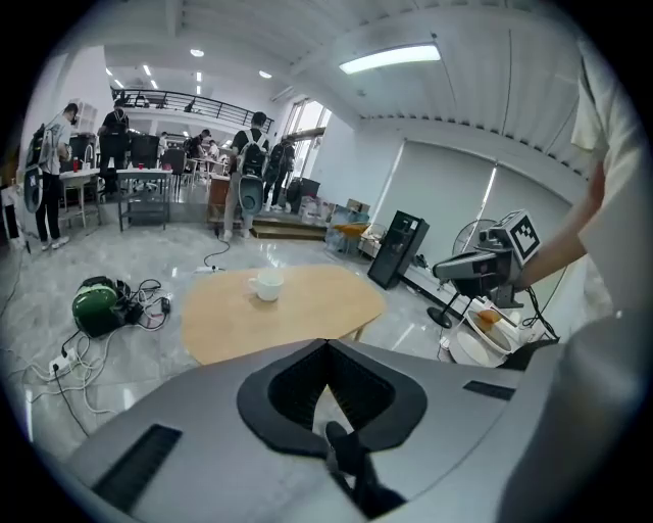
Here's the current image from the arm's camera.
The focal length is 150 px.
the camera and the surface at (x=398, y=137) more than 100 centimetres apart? yep
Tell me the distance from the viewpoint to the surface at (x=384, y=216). about 312 centimetres
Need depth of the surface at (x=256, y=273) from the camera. about 76 centimetres
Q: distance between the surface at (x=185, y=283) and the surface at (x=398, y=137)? about 412 centimetres
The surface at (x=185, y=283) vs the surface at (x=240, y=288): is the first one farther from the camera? yep
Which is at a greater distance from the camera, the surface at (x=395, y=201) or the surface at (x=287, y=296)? the surface at (x=395, y=201)
